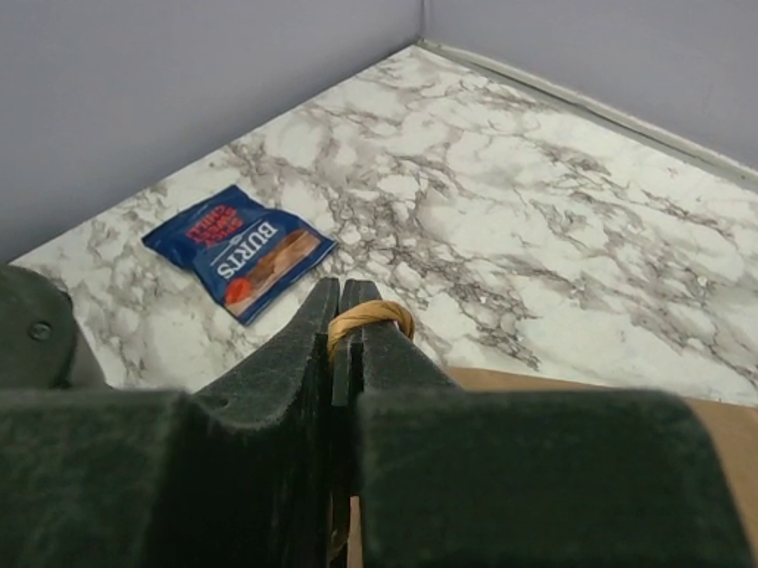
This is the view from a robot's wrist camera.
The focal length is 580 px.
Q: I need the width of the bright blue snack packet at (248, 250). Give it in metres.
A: 0.115 metres.
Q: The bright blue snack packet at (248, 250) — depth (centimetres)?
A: 64.1 centimetres.
